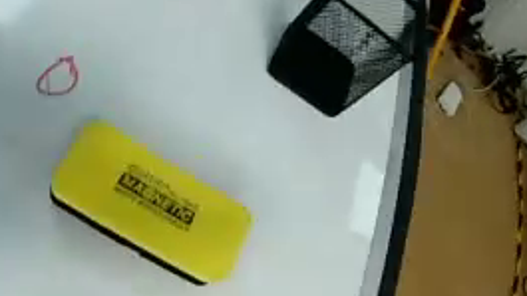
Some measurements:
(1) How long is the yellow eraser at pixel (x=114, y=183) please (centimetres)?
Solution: 10.8 centimeters
